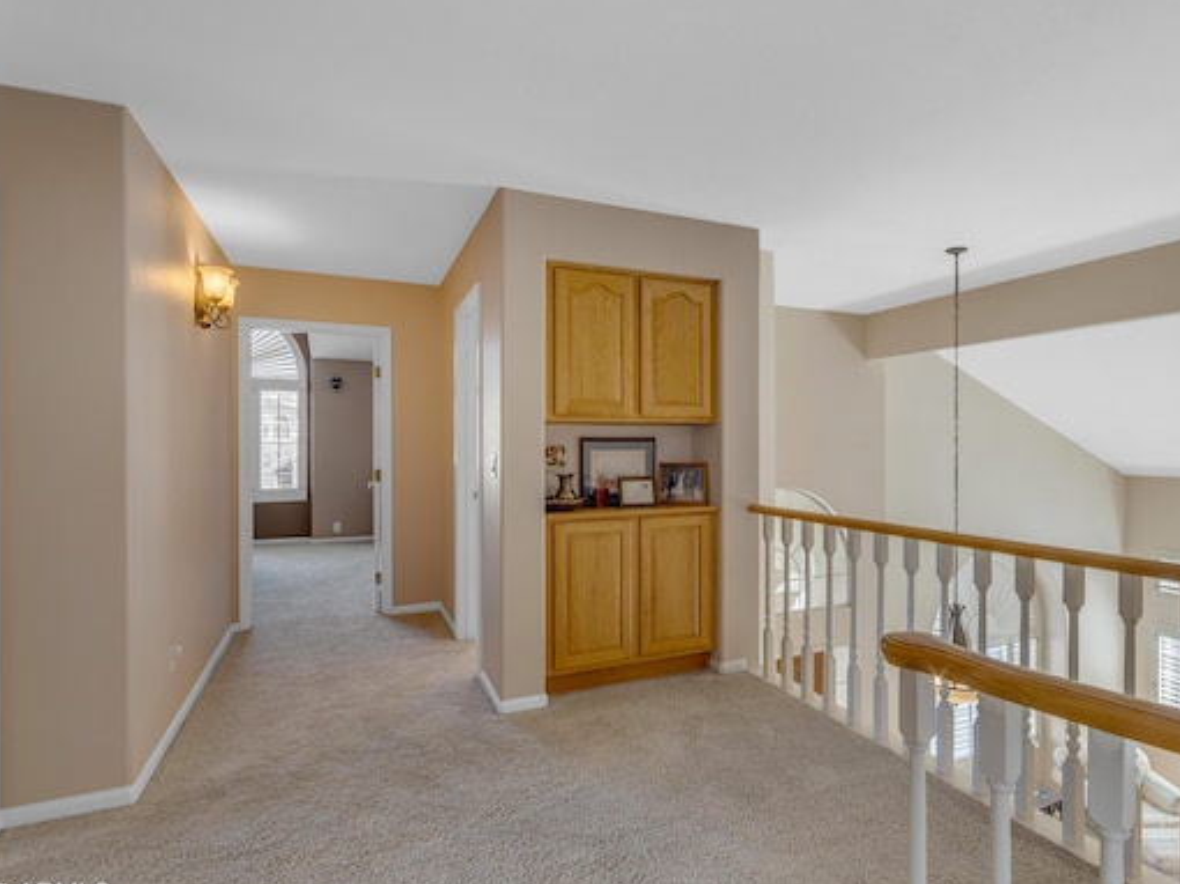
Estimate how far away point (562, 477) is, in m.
3.473
